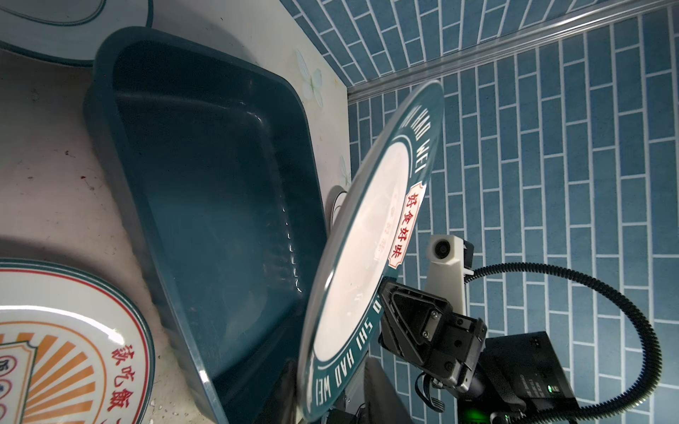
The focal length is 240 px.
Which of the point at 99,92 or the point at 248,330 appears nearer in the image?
the point at 99,92

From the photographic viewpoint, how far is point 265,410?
0.224 ft

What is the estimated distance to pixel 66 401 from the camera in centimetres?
17.2

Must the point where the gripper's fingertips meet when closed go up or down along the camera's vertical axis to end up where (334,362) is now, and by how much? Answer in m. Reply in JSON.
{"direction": "down", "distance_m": 0.023}

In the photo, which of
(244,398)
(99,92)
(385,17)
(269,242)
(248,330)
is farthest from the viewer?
(385,17)

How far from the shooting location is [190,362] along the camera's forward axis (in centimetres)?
19.1

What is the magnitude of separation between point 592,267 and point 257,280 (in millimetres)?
729

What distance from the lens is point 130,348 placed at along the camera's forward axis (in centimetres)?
20.2

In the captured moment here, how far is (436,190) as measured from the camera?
67.4cm

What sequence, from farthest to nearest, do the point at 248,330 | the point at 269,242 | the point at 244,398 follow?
the point at 269,242 > the point at 248,330 > the point at 244,398

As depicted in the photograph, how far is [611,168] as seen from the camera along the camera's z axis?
51.9 centimetres

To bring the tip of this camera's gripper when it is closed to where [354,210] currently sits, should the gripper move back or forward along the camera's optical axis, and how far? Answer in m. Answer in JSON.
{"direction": "back", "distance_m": 0.019}

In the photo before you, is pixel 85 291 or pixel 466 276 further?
pixel 466 276

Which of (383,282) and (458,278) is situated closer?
(383,282)

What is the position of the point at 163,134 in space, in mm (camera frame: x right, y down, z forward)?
(-164, -90, 232)

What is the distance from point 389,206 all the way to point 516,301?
651 mm

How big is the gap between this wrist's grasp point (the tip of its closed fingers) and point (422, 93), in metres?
0.113

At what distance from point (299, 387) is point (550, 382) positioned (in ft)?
0.859

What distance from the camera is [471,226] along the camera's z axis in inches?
25.18

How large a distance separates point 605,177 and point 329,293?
765mm

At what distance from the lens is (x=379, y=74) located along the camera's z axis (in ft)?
2.258

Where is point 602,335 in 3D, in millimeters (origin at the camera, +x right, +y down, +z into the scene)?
(617, 217, 536)

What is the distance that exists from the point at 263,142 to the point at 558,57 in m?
0.704

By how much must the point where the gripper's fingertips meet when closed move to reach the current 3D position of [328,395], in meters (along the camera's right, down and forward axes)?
(0.000, 0.037, 0.043)

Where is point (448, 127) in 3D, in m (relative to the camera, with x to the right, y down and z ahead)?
(0.326, -0.271, 0.655)

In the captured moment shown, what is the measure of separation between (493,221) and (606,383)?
0.410m

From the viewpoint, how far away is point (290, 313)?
40.4 centimetres
